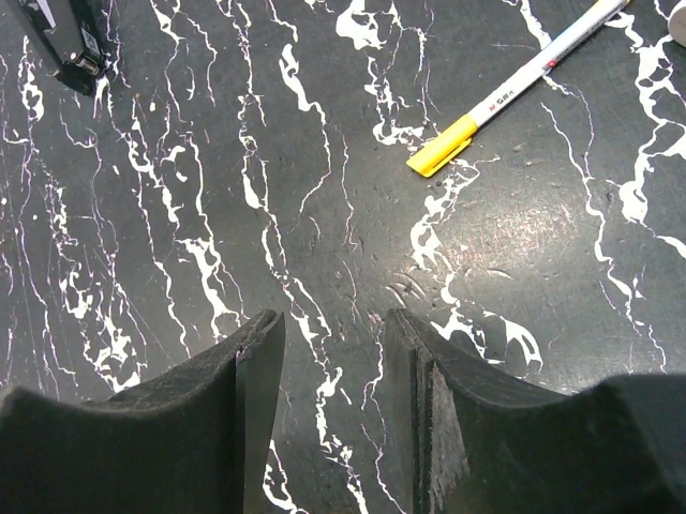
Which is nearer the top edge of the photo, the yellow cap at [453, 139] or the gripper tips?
the yellow cap at [453, 139]

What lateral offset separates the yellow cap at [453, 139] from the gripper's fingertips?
7.1cm right

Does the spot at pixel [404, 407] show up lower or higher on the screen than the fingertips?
lower

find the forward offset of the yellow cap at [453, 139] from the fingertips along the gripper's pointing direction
roughly 11.7cm

